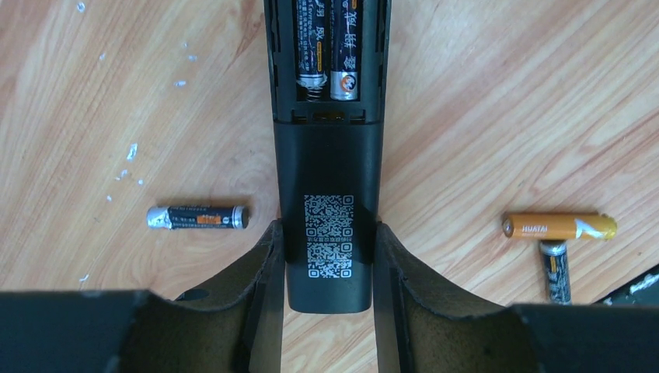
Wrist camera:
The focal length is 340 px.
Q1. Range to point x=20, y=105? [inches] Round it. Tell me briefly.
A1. 5 inches, roughly.

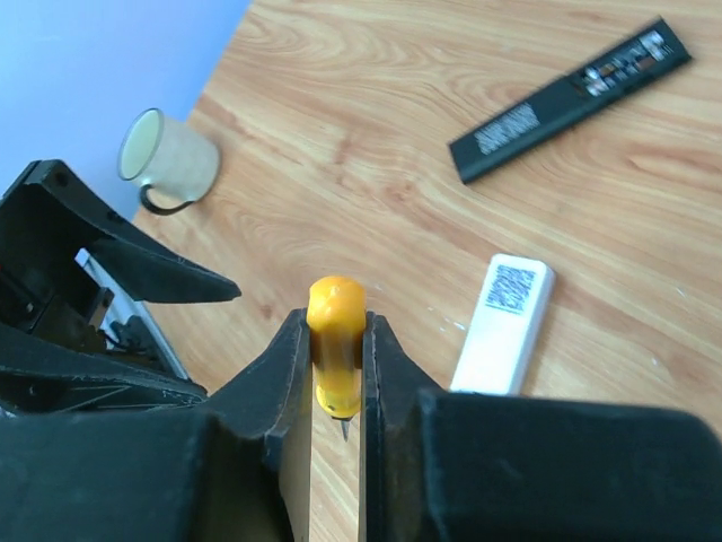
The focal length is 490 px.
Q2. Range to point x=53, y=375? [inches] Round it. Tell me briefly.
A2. 8 inches, roughly.

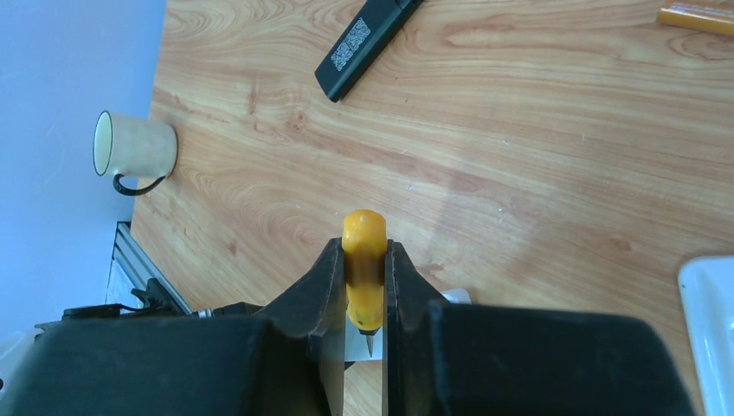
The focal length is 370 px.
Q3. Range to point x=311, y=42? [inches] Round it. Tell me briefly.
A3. 14 inches, roughly.

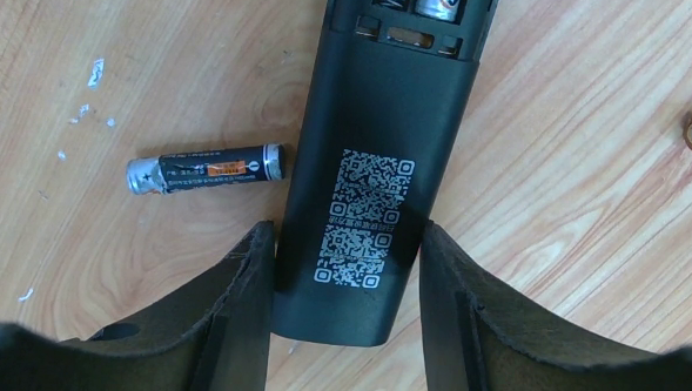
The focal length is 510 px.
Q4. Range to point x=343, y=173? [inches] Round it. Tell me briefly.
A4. 5 inches, roughly.

